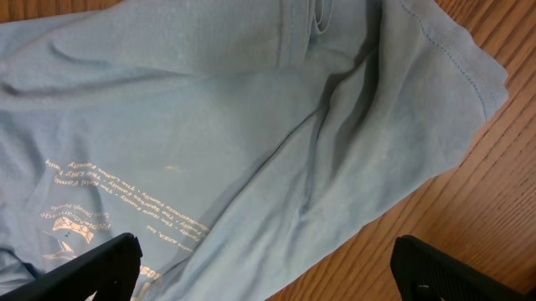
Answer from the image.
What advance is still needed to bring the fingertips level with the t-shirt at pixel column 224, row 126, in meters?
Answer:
About 0.126 m.
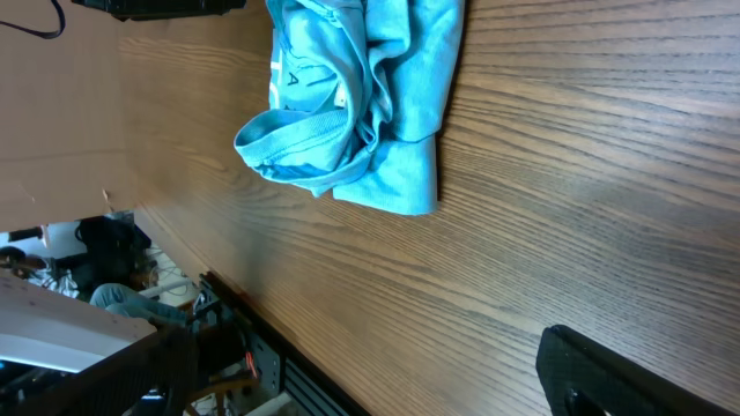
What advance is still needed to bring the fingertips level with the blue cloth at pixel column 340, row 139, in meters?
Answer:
About 0.193 m.
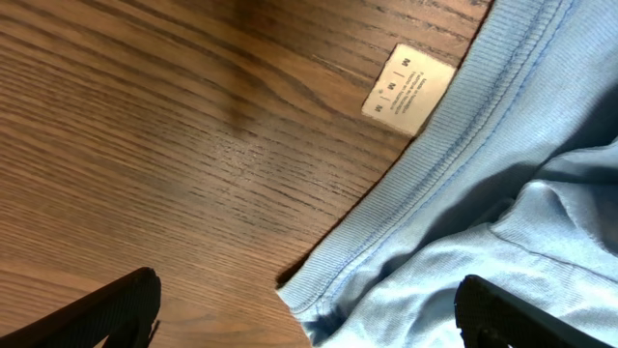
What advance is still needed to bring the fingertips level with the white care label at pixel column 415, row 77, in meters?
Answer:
About 0.039 m.
